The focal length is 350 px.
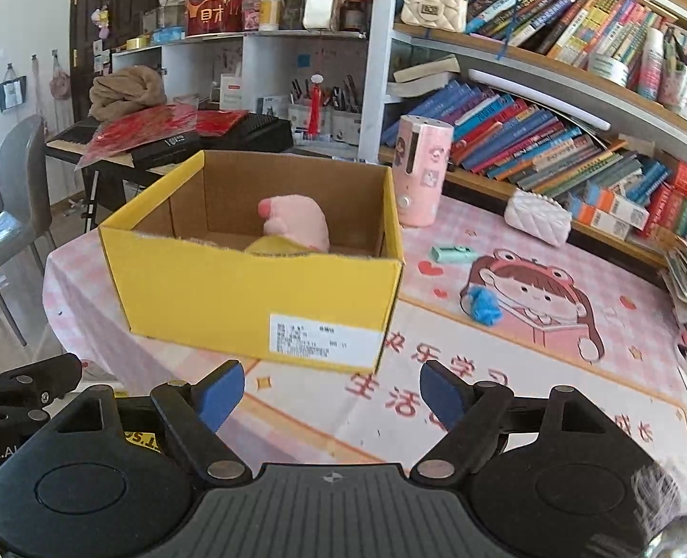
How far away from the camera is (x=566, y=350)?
1.129 feet

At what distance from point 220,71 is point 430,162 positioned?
1053mm

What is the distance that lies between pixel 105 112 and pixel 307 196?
975mm

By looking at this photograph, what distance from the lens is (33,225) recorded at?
3.294 ft

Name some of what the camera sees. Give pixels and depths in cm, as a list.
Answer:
- pink cylinder (422, 169): 48.6 cm
- white quilted purse (537, 215): 54.0 cm
- yellow cardboard box (257, 298): 25.6 cm
- pink plush toy (295, 224): 37.2 cm

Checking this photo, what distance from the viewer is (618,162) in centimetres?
53.5

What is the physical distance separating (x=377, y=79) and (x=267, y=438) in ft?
2.147

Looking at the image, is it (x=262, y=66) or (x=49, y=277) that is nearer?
(x=49, y=277)

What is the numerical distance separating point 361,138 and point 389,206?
451 mm

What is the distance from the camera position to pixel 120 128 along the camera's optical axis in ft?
2.629

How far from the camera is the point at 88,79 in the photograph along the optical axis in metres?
1.544

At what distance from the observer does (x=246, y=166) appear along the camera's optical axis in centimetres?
40.9

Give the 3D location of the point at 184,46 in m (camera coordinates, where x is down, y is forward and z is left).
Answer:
(-0.806, 0.948, 0.540)

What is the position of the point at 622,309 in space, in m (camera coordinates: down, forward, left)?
(0.047, 0.425, -0.433)

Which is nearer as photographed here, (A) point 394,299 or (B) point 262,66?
(A) point 394,299

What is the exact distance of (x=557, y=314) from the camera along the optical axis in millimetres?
397

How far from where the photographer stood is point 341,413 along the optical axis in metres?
0.264

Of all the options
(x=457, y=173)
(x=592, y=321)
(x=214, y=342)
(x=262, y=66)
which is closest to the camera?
(x=214, y=342)
